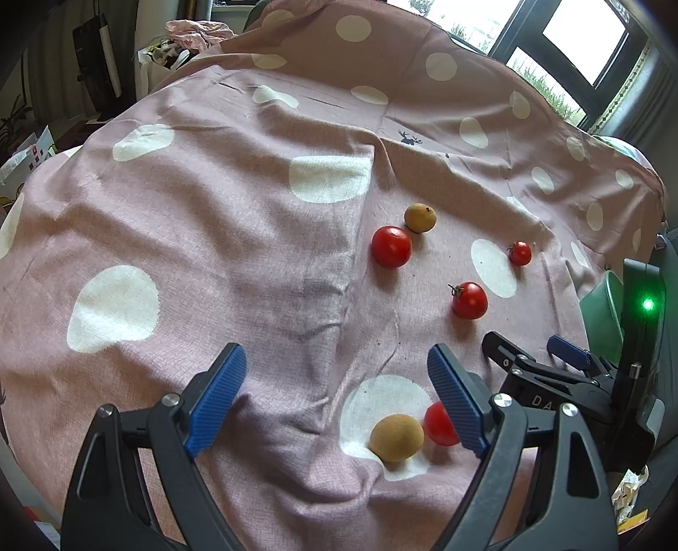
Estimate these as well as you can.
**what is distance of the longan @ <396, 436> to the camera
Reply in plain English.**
Roughly 0.107 m from the viewpoint.

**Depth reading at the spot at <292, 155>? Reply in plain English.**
Roughly 0.193 m from the viewpoint.

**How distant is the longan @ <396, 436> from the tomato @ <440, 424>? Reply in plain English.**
My estimate is 0.029 m.

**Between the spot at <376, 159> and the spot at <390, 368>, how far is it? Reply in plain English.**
0.177 m or so.

